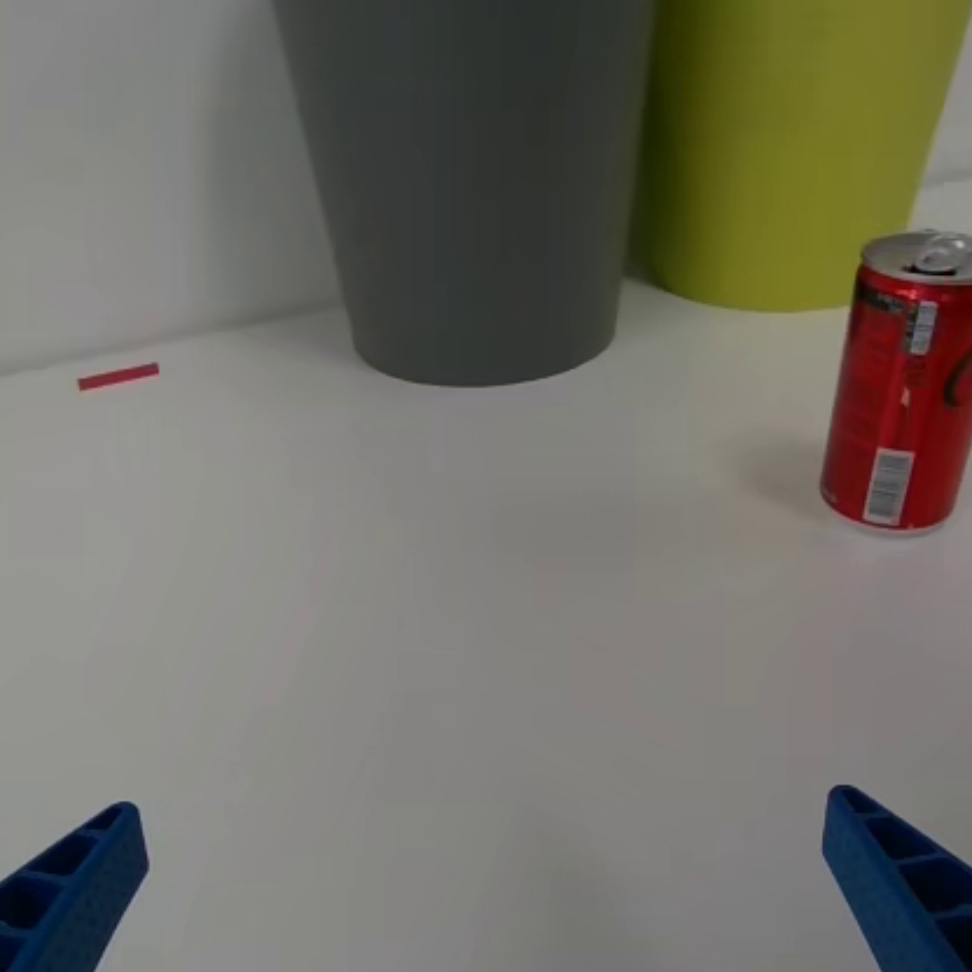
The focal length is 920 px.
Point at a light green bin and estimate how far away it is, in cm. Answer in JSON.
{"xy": [823, 54], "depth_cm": 46.2}
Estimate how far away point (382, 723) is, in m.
0.286
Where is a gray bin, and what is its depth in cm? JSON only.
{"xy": [468, 115], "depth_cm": 40.8}
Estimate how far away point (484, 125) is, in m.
0.411
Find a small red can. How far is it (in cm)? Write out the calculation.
Position in the image: (919, 379)
Endpoints: (880, 528), (946, 231)
Apparent size = sqrt((946 - 880)^2 + (528 - 231)^2) = 304 px
Physical size: about 11.0 cm
Depth = focal length * physical size / apparent size = 920 * 11.0 / 304 = 33.3 cm
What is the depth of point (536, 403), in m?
0.475
